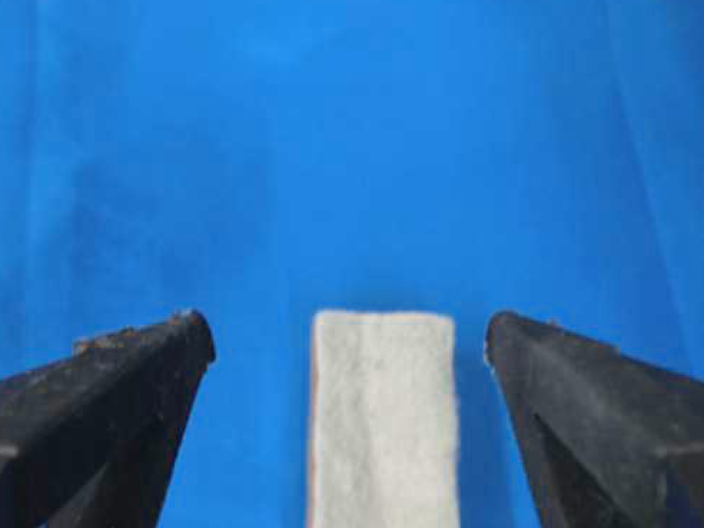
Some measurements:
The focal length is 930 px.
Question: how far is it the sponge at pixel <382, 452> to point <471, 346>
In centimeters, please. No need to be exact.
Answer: 7 cm

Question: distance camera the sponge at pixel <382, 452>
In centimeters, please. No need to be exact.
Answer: 34 cm

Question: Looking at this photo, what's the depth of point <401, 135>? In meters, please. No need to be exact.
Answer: 0.44 m

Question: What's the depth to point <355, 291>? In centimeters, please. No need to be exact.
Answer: 40 cm

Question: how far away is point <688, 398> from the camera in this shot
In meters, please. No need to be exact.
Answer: 0.10 m

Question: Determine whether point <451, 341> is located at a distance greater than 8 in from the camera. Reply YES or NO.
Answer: YES

